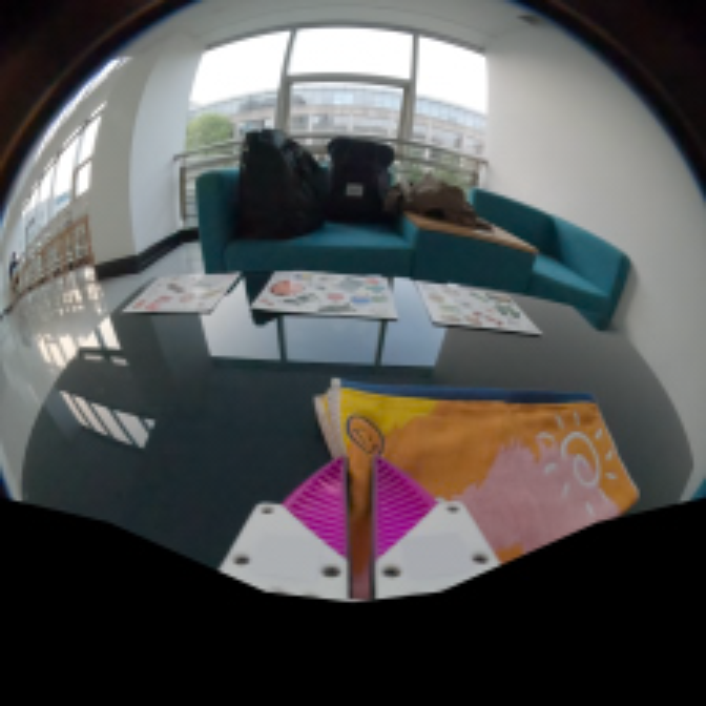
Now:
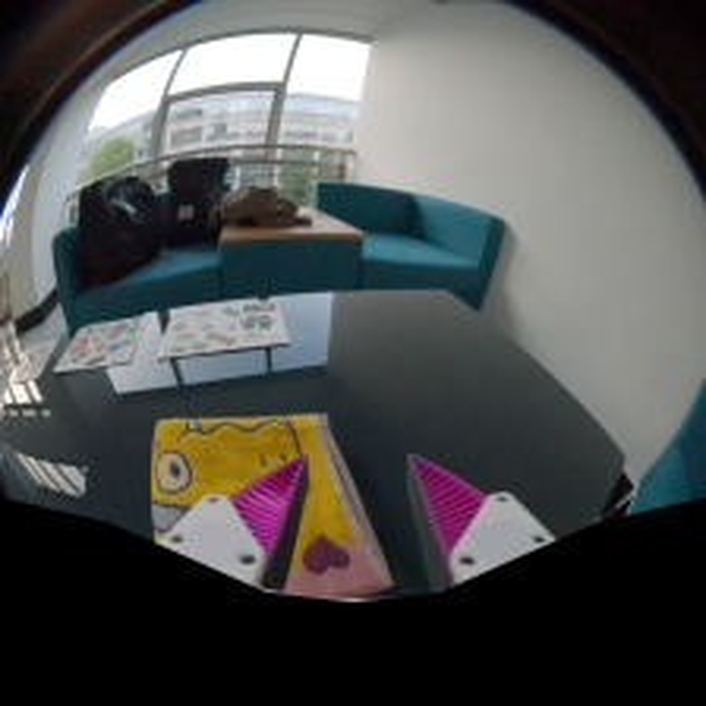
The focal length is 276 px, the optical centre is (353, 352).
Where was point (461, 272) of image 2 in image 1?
[597, 300]
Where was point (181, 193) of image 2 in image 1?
[348, 171]
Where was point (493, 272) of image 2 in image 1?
[617, 305]
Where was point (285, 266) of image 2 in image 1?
[473, 264]
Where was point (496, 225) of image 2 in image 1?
[624, 262]
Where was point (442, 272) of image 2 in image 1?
[585, 297]
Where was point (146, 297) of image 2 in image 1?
[328, 263]
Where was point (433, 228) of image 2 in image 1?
[570, 253]
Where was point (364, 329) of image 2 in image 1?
[577, 335]
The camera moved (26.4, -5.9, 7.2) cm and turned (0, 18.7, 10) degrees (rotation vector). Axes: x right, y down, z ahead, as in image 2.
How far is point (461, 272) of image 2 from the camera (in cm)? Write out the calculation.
In image 1: (597, 300)
Lens distortion: too large to triangulate
Estimated depth ≈ 107.8 cm
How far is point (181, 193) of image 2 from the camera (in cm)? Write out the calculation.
In image 1: (348, 171)
Lens distortion: too large to triangulate
Estimated depth ≈ 86.1 cm
